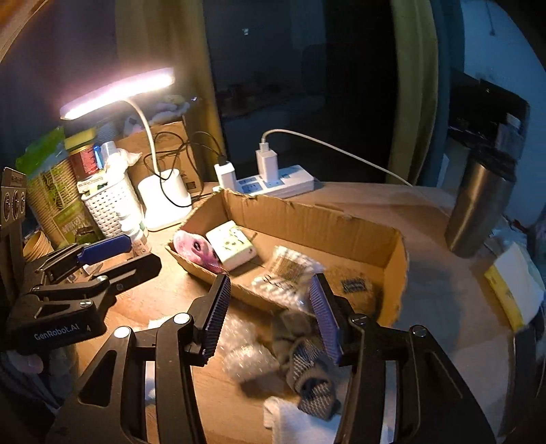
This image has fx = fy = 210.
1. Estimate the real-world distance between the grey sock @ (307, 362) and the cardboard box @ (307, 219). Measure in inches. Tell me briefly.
It comes to 6.7in.
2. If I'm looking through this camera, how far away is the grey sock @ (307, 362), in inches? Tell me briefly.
The camera is 5.7in from the grey sock @ (307, 362).
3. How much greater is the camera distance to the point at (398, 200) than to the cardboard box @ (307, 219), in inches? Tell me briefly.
My estimate is 3.4in.
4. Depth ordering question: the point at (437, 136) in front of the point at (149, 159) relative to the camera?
No
